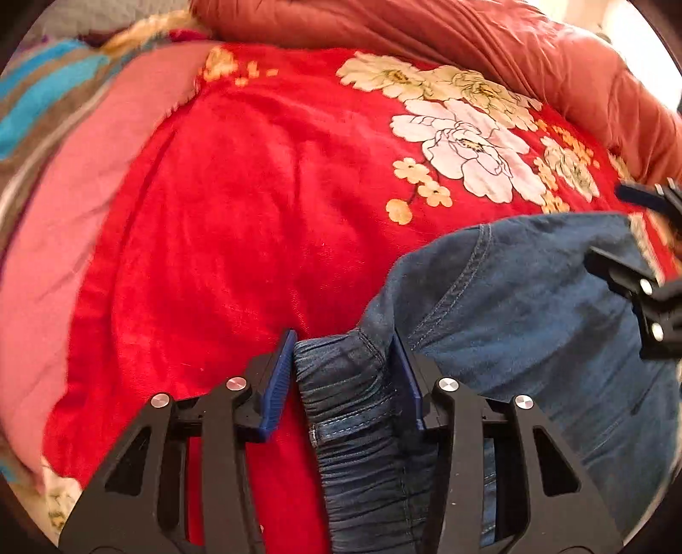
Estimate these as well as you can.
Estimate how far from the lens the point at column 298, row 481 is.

It's about 0.082 m away.

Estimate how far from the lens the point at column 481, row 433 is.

It's about 0.053 m away.

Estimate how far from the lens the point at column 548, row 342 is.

It's about 0.099 m away.

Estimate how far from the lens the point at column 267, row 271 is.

It's about 0.130 m away.

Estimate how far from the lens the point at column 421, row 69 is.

It's about 0.291 m away.

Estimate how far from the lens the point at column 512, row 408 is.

It's about 0.061 m away.

